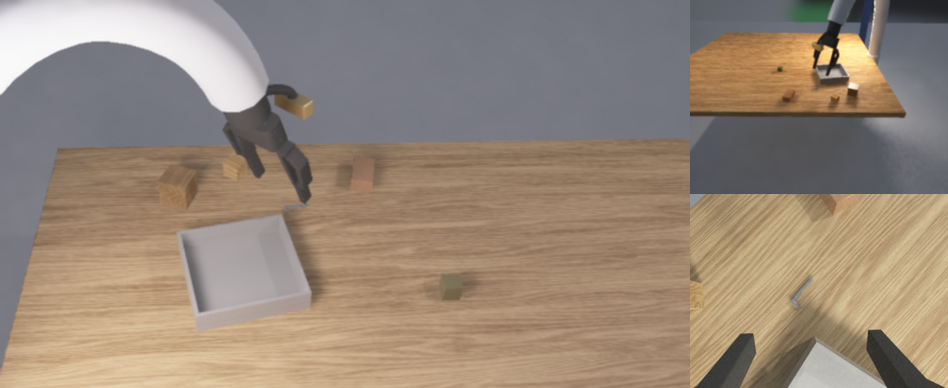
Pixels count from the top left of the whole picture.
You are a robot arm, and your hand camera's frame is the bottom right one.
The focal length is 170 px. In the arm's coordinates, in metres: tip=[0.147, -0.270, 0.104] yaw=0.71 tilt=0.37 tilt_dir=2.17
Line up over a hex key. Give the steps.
Hex key: at (800, 293)
Going straight down, the gripper lands at: (807, 327)
Offset right in the image ≈ -0.008 m
Offset up in the image ≈ 0.041 m
Image right, in the arm's axes = (cos(yaw), sin(yaw)) = (cos(0.71), sin(0.71)) = (0.758, 0.652)
Image up, in the arm's axes = (-sin(yaw), cos(yaw)) = (-0.652, 0.758)
Move = offset right × image right + offset up × image up = -0.008 × (0.758, 0.652) + 0.041 × (-0.652, 0.758) = (-0.033, 0.026) m
Goal = tip + move = (0.147, -0.270) + (-0.033, 0.026) = (0.114, -0.244) m
Length of the move = √((-0.033)² + 0.026²) = 0.042 m
Lined up before moving (within 0.02 m)? 0.042 ≥ 0.02, so no
